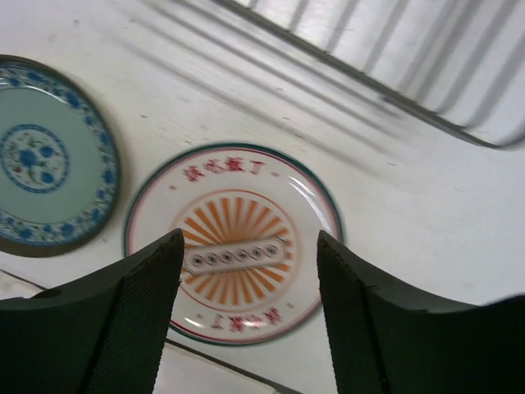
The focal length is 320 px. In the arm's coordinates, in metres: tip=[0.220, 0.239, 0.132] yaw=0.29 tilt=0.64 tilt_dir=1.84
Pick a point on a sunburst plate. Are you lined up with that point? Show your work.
Sunburst plate: at (234, 194)
Where the gripper would land if lowered straight down: (253, 187)
Offset right in the image ~ -0.015 m
Offset up in the image ~ -0.006 m
Image right, in the arm's axes = (cos(yaw), sin(yaw)) = (cos(0.29), sin(0.29)) = (0.958, 0.286)
Image up, in the arm's axes = (-sin(yaw), cos(yaw)) = (-0.286, 0.958)
Move = offset right * image right + offset up * image up = -0.015 * (0.958, 0.286) + (-0.006) * (-0.286, 0.958) = (-0.013, -0.010) m
New position = tip + move = (0.220, 0.239) + (-0.013, -0.010) = (0.207, 0.229) m
Distance to move = sqrt((-0.013)**2 + (-0.010)**2) = 0.016 m
Lined up (within 0.02 m)? 0.016 < 0.02, so yes
